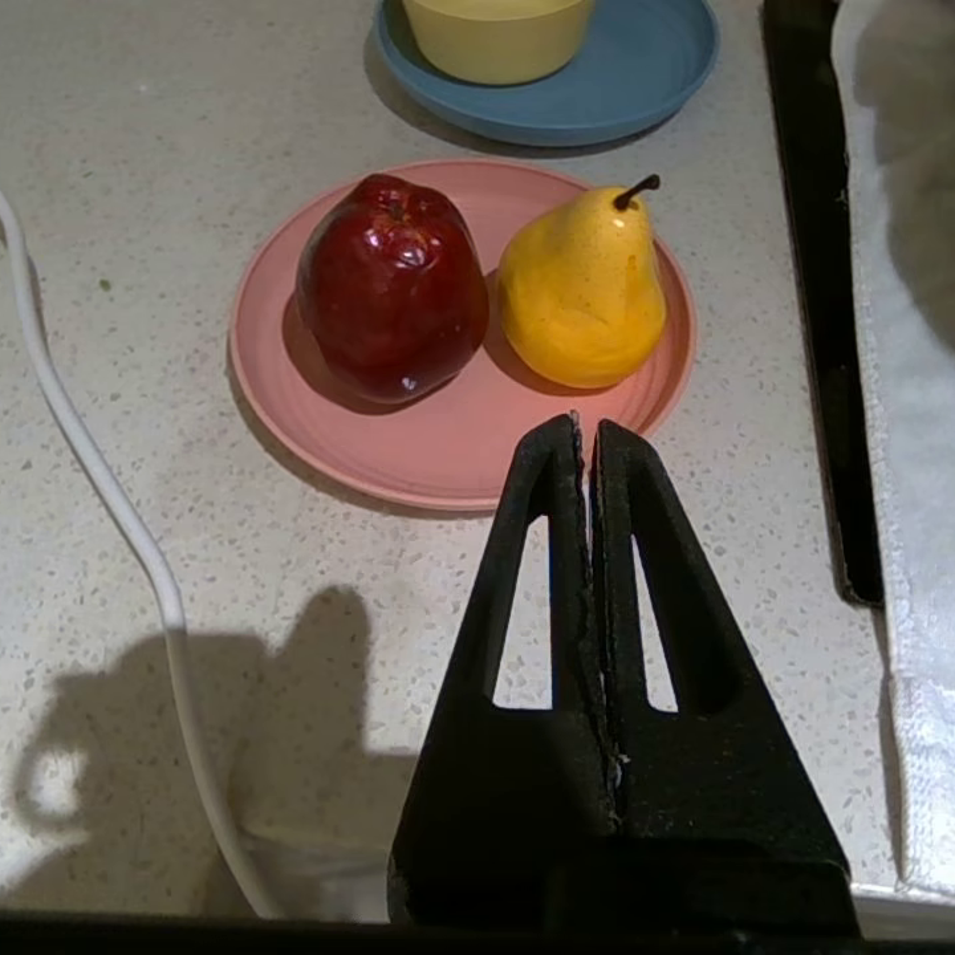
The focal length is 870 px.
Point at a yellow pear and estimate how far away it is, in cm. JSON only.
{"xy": [580, 283], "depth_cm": 33.1}
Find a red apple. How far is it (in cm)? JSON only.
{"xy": [391, 296], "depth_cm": 31.3}
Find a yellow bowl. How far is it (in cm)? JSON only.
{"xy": [498, 41], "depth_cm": 46.4}
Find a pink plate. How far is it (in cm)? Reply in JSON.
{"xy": [421, 455], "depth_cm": 36.0}
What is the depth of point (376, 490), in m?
0.336
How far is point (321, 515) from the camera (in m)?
0.348
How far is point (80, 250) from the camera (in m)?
0.418
